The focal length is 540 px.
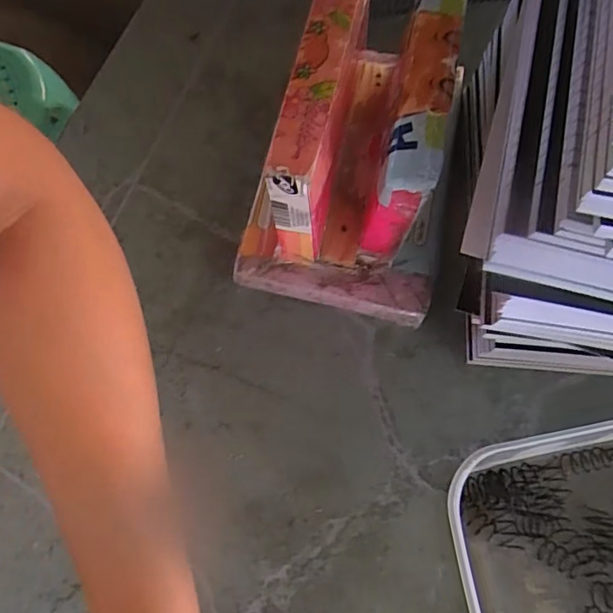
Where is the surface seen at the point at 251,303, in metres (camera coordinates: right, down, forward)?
(-0.035, -0.002, 0.348)

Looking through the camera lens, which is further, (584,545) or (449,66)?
(584,545)

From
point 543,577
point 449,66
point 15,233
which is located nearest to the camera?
point 15,233

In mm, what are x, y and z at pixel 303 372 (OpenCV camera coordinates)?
(-2, 40, 335)

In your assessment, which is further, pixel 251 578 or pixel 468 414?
pixel 468 414

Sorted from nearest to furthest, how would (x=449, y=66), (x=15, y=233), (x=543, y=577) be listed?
(x=15, y=233) → (x=449, y=66) → (x=543, y=577)

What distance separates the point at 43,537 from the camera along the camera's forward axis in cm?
30.0

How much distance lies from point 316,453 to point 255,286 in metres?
0.106

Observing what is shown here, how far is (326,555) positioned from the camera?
0.985ft

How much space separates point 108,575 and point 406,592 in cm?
15.9

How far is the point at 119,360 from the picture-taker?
230 mm

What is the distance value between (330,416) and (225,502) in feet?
0.250

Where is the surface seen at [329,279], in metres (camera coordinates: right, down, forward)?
(0.014, -0.016, 0.329)

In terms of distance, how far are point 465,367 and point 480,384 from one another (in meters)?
0.013

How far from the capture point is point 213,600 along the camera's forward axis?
292 millimetres

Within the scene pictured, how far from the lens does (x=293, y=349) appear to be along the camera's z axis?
0.340 m

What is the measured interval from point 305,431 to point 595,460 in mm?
165

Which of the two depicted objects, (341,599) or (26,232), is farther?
(341,599)

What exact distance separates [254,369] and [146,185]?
151mm

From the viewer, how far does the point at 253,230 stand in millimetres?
340

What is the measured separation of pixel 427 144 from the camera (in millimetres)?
247

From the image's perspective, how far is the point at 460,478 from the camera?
24.7 centimetres

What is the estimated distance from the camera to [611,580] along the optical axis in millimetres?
292
